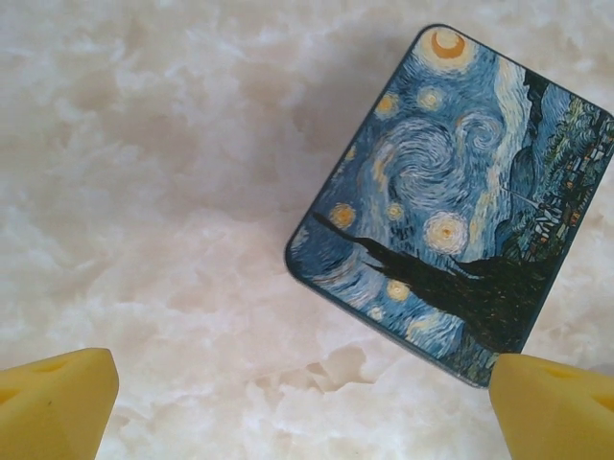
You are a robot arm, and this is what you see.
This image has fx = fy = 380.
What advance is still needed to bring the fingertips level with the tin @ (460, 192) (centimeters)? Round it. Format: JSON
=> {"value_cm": 12}
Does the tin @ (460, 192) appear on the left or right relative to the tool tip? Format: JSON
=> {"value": "right"}
